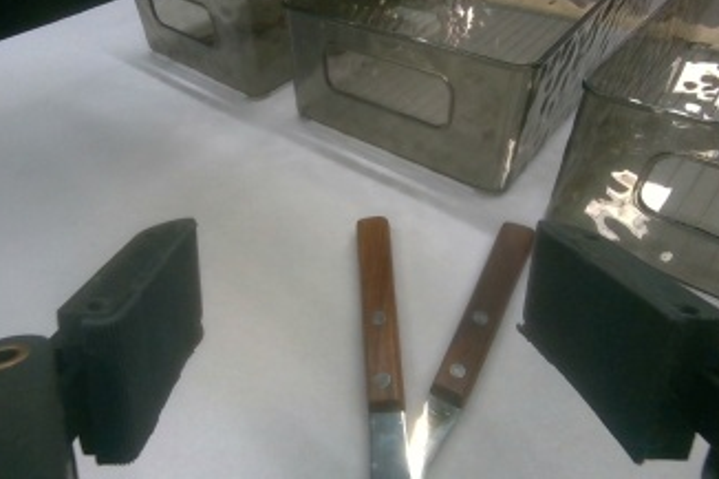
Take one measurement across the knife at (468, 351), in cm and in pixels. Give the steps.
Physical size: about 1.3 cm
Edge pixels: (451, 344), (483, 358)
Apparent size = sqrt((483 - 451)^2 + (358 - 344)^2) = 35 px
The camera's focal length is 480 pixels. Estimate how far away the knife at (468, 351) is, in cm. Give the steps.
Distance = focal length * physical size / apparent size = 480 * 1.3 / 35 = 17.8 cm
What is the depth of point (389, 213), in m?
0.257
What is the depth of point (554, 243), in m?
0.090
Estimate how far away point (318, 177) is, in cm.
28.3
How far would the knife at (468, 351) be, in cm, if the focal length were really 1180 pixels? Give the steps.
Distance = focal length * physical size / apparent size = 1180 * 1.3 / 35 = 43.8 cm
